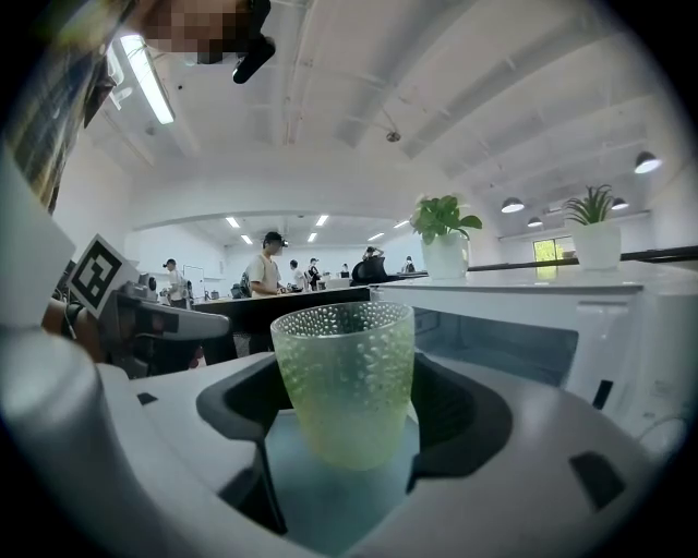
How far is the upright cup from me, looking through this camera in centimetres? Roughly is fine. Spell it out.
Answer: Seven centimetres
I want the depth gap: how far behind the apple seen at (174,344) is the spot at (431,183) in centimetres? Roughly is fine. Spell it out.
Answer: Not visible
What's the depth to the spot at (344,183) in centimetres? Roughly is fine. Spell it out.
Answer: Two hundred seventy-one centimetres
